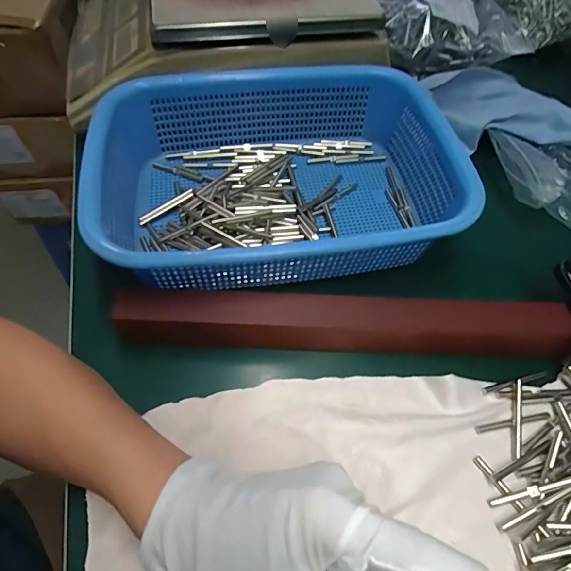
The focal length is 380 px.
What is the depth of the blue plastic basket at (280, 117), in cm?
32.4
